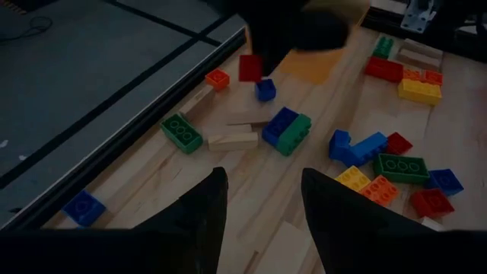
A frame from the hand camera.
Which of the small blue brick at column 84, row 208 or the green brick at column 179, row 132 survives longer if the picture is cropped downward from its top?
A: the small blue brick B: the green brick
A
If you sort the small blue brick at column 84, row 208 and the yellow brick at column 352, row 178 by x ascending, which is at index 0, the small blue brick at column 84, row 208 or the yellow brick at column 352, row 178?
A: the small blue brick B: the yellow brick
A
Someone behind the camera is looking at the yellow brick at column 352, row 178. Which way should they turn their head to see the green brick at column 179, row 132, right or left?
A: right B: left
B
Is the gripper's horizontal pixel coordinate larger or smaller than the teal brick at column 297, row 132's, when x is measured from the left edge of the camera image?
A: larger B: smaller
B
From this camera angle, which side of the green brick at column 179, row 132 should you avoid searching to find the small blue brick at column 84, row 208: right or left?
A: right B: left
A
